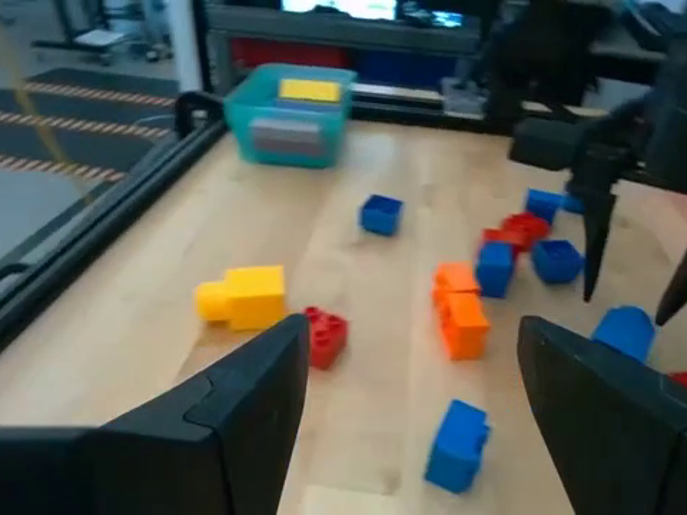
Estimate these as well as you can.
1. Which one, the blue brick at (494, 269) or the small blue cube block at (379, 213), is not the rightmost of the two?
the small blue cube block
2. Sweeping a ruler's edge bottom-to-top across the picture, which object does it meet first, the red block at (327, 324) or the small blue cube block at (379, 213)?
the red block
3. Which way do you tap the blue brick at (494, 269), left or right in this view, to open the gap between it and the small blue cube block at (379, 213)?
right
